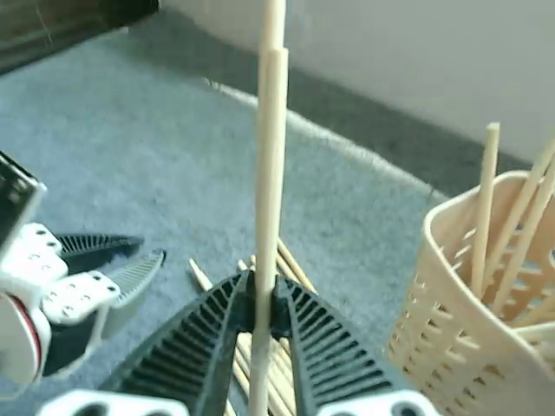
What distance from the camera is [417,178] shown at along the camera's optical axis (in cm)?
41.7

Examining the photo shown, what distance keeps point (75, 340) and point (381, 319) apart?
21.6 cm

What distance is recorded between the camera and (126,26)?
64.9cm

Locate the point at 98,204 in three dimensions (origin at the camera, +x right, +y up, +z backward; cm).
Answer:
(-18.9, 0.5, -39.2)

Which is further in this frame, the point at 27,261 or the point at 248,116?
the point at 248,116

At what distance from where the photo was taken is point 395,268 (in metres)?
0.343

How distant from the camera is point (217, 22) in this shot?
24.61 inches

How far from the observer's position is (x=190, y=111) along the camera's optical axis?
0.498m

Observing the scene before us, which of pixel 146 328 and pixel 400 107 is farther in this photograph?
pixel 400 107

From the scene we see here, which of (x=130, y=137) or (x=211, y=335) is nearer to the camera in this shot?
(x=211, y=335)

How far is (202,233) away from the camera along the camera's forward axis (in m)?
0.368

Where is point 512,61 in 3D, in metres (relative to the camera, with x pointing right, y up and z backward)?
(0.224, 0.147, -0.389)

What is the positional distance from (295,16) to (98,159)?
1.021ft

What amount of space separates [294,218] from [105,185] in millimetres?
202

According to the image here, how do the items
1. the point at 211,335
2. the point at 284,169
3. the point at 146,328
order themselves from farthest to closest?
the point at 284,169
the point at 146,328
the point at 211,335

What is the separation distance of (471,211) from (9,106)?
1.823ft

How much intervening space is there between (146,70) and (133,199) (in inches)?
9.96

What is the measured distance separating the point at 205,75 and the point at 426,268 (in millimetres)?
466

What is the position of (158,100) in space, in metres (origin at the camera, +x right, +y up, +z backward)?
(-0.168, 0.141, -0.512)

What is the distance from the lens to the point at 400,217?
0.381 m

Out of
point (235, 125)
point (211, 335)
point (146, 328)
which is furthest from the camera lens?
point (235, 125)

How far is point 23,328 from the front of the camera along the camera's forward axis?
16.8 centimetres

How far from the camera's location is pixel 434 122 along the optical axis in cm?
48.1
